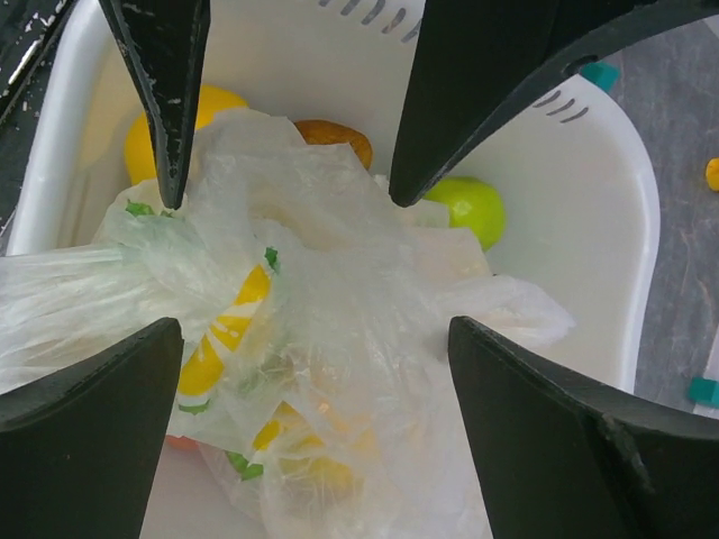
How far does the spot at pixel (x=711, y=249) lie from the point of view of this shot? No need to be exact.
61 cm
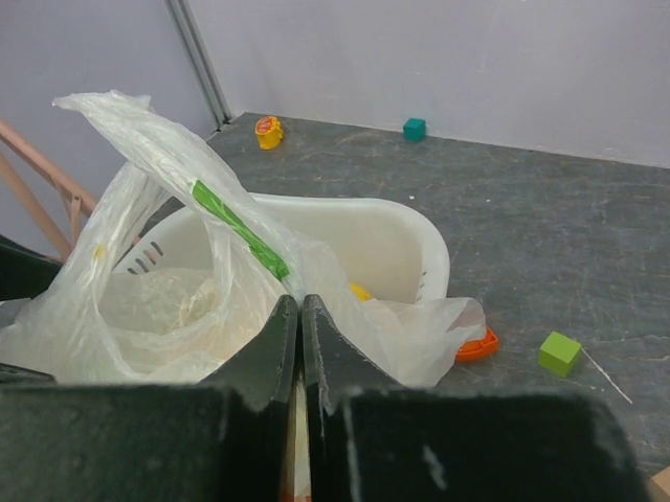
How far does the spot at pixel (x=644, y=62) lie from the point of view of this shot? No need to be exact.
51 cm
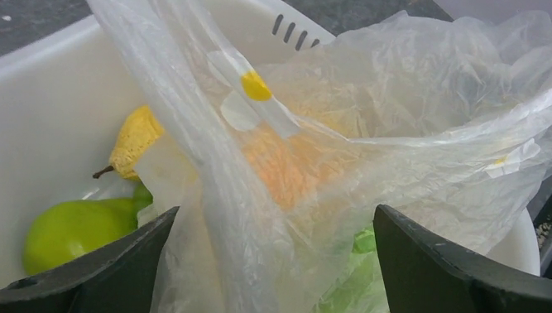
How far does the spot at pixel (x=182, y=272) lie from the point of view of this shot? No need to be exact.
13 cm
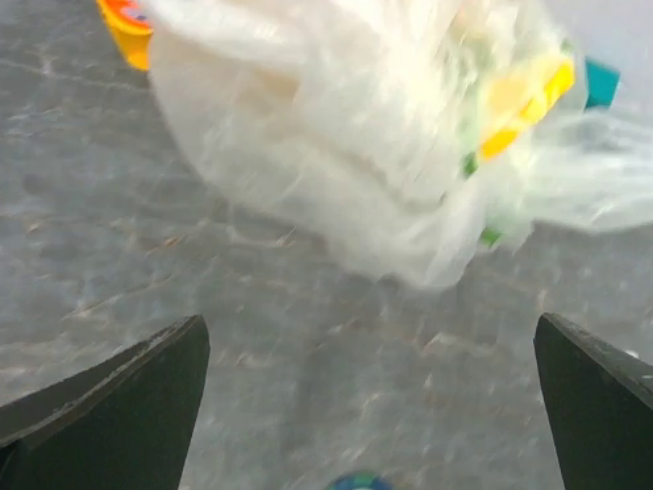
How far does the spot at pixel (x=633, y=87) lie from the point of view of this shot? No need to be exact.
33 cm
